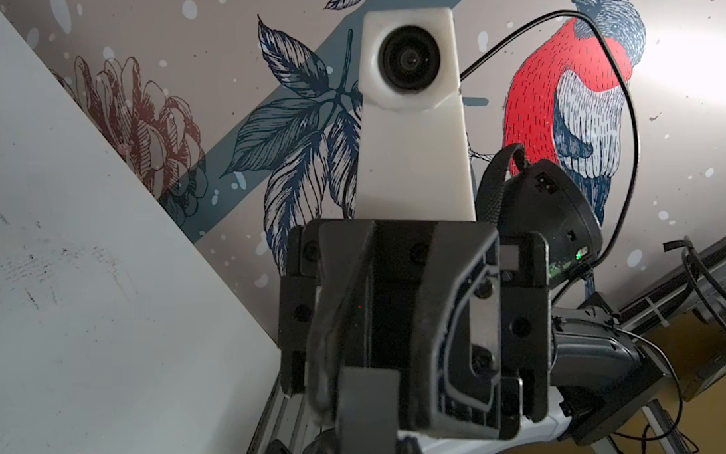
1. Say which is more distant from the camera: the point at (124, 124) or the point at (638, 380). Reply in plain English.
The point at (124, 124) is the more distant one.
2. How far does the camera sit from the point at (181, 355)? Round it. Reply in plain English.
Approximately 20 inches.
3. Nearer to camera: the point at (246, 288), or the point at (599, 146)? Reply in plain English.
The point at (599, 146).
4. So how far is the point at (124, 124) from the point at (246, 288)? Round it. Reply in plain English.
It's about 12 inches.
